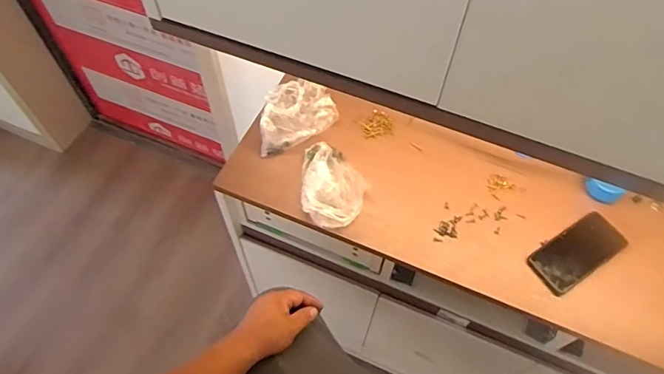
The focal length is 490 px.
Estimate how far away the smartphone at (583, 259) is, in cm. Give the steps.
Edge pixels: (540, 278), (611, 223)
Actual size across the line of sight: about 14.9 cm
Apparent size = sqrt((611 - 540)^2 + (278 - 223)^2) = 90 px
Distance = focal length * actual size / apparent size = 490 * 14.9 / 90 = 81.1 cm
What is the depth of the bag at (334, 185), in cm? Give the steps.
Edge pixels: (325, 142), (325, 228)
Actual size across the line of sight: about 15.7 cm
Apparent size = 228 - 142 = 86 px
Distance = focal length * actual size / apparent size = 490 * 15.7 / 86 = 89.5 cm
